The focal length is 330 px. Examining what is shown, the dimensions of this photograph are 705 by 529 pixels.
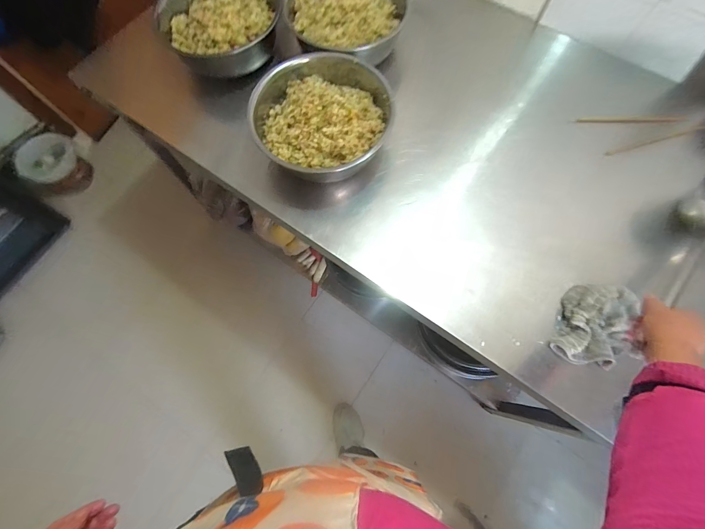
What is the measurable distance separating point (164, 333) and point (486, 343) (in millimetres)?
1491

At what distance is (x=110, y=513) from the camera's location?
455mm

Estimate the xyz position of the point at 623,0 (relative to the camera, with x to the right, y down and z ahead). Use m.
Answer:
(0.580, -0.565, 0.708)

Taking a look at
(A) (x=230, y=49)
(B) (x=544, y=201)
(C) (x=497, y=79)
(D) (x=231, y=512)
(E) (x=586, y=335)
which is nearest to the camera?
(D) (x=231, y=512)

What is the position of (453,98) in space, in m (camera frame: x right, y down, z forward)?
(0.299, -0.490, 0.976)

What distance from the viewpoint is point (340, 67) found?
75.4cm

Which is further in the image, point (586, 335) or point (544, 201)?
point (544, 201)

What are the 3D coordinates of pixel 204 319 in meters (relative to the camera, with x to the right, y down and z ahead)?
(-0.691, 0.256, 1.541)

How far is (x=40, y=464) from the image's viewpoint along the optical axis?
1.362 meters

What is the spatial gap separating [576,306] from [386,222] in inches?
15.04

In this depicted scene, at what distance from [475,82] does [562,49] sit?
20.8cm

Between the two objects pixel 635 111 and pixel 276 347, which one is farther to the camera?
pixel 276 347

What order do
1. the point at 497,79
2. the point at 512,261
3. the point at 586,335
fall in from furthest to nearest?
the point at 497,79
the point at 512,261
the point at 586,335

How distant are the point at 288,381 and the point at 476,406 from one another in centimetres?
76.0

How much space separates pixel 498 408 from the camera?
113.0 centimetres

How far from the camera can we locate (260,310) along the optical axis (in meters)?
1.463

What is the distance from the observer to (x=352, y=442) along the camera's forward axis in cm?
118.1

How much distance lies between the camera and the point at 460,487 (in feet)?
4.111

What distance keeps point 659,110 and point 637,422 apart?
2.673 ft

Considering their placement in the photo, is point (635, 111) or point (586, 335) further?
point (635, 111)

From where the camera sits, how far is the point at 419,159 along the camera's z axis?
3.569ft

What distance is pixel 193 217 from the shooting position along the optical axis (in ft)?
5.685

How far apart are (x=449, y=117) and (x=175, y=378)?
1517mm
